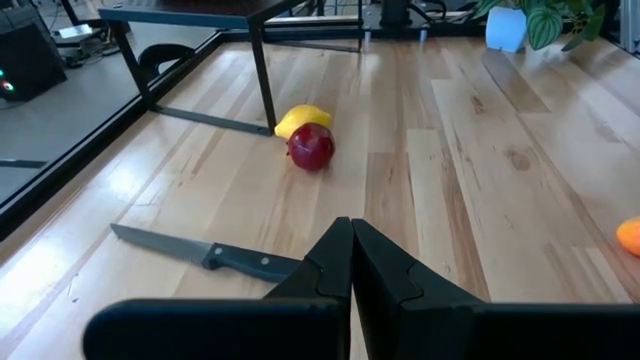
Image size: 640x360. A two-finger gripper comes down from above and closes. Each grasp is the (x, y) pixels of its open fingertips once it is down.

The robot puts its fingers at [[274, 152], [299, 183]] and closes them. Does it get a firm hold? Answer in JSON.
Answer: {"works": false, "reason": "slips"}

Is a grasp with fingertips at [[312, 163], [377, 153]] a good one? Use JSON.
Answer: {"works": false, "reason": "finger_hits_object"}

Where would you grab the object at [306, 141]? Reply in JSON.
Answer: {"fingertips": [[279, 160], [344, 154]]}

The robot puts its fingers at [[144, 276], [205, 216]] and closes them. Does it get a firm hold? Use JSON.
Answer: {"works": false, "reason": "slips"}

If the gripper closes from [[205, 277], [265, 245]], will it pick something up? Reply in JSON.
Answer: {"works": false, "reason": "slips"}

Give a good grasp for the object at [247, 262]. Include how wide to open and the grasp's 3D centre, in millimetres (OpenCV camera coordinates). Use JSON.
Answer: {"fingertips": [[214, 285], [242, 241]], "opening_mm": 43, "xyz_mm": [-72, 62, 252]}

